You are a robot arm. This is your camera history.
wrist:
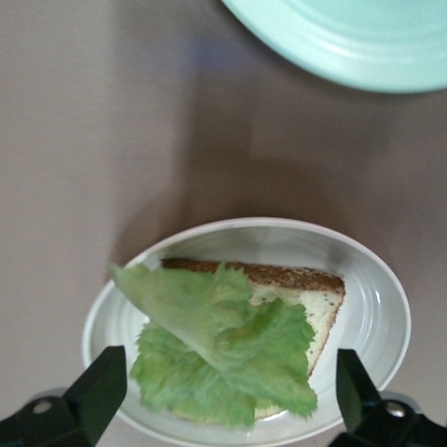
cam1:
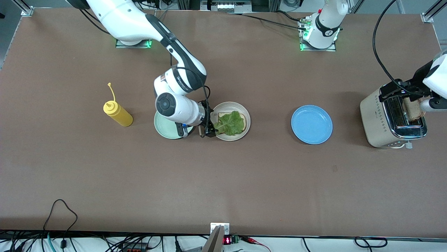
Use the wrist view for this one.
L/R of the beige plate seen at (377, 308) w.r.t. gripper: right
